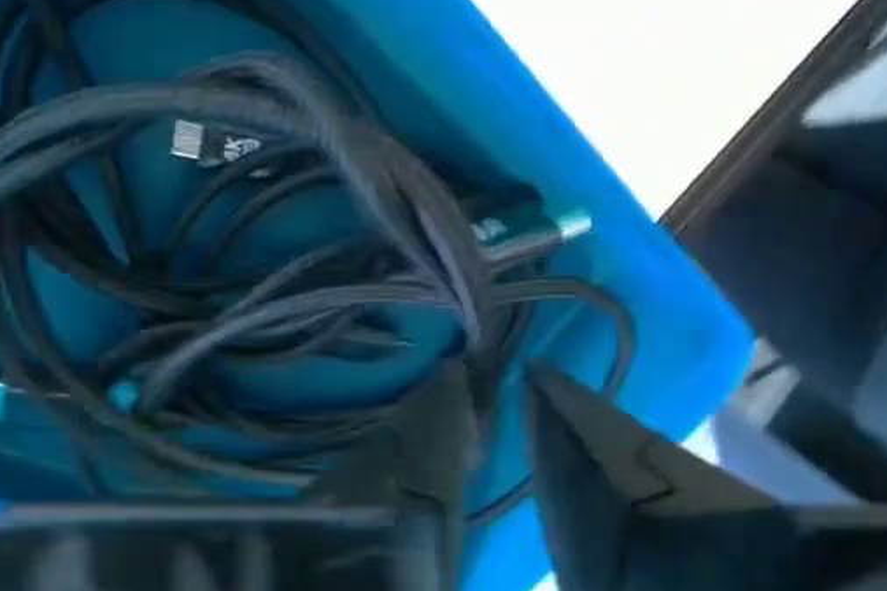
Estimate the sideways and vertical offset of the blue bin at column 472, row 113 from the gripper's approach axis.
0.1 cm to the left and 4.6 cm up.
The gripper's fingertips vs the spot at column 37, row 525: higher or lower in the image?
Higher.
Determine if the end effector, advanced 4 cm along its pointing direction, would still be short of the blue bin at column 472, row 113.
Yes.
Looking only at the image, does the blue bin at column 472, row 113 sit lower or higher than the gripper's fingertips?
Higher.
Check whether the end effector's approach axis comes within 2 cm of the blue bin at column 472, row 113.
No.
